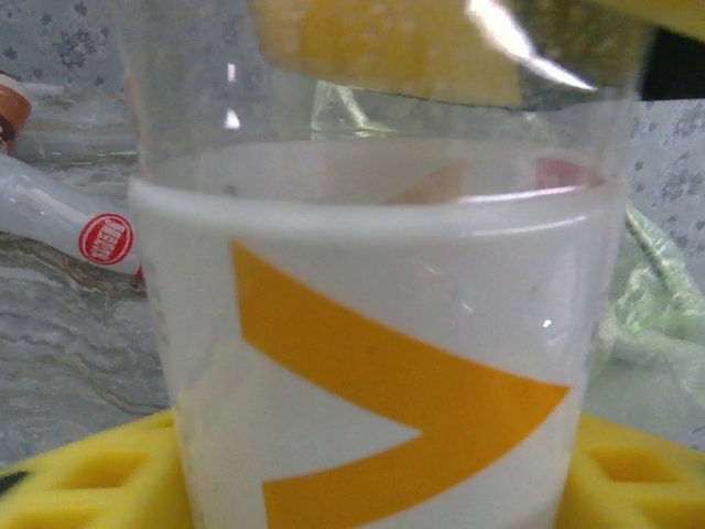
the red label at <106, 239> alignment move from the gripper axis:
left: 20.7 centimetres; down: 5.9 centimetres
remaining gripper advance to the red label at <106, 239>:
25.0 centimetres
